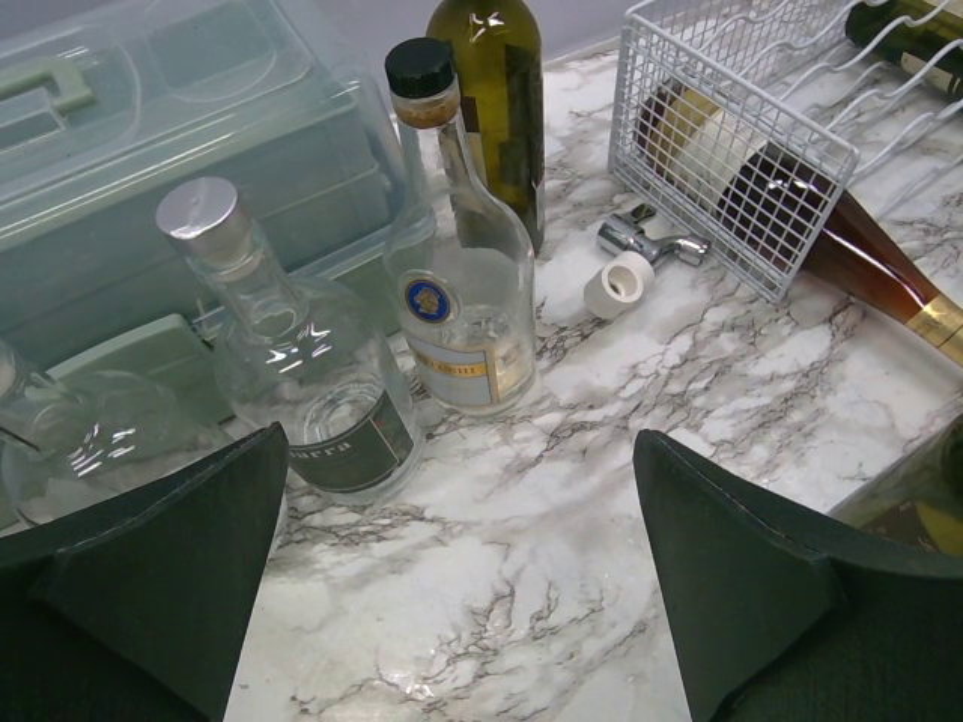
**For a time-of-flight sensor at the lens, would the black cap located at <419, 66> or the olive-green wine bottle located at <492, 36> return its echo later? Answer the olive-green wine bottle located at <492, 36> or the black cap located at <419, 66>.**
the olive-green wine bottle

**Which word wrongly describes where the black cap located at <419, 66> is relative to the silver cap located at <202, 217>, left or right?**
left

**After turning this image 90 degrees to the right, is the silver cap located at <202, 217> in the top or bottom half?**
top

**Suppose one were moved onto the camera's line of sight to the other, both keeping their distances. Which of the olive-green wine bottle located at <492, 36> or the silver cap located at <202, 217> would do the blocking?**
the silver cap

